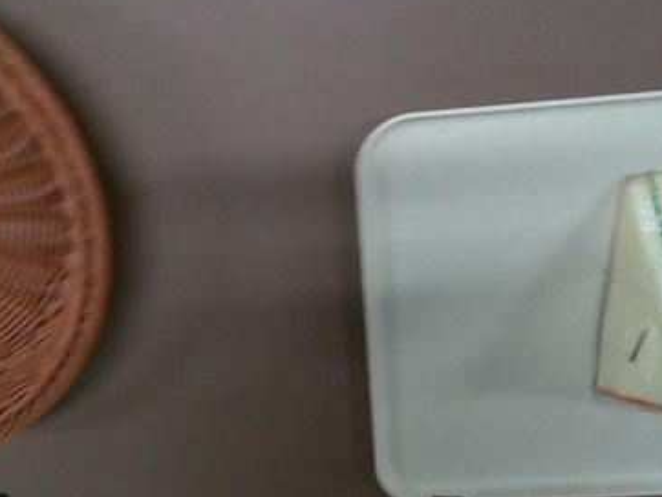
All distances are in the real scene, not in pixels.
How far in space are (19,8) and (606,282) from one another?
15.28 inches

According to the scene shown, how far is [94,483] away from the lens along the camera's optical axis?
49.1 centimetres

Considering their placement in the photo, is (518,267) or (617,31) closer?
(617,31)

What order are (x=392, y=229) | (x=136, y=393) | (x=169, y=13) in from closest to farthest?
(x=169, y=13)
(x=392, y=229)
(x=136, y=393)

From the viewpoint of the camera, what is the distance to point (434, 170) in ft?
1.412

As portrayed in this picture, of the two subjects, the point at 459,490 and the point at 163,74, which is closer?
the point at 163,74

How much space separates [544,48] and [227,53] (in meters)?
0.179

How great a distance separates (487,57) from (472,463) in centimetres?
26.4

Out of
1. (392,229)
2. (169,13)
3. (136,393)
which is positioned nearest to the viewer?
(169,13)

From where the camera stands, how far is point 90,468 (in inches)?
19.21

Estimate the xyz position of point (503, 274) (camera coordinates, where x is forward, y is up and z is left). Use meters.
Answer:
(0.449, -0.017, -0.106)

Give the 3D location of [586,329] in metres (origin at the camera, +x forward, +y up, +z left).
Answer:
(0.460, -0.052, -0.161)

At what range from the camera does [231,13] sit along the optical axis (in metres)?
0.405

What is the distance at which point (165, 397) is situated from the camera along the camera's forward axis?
0.472 metres

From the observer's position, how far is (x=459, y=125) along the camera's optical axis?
1.388 feet

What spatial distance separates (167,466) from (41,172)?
0.221 metres

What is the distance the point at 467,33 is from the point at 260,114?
0.125 metres

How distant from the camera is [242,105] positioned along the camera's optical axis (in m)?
0.419

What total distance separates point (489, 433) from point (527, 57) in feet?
0.791

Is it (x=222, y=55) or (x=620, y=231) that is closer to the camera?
(x=222, y=55)

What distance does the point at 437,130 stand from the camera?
1.390ft

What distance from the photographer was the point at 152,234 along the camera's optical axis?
0.440 metres

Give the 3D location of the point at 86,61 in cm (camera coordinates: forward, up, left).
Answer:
(41.1, 11.0, 14.4)
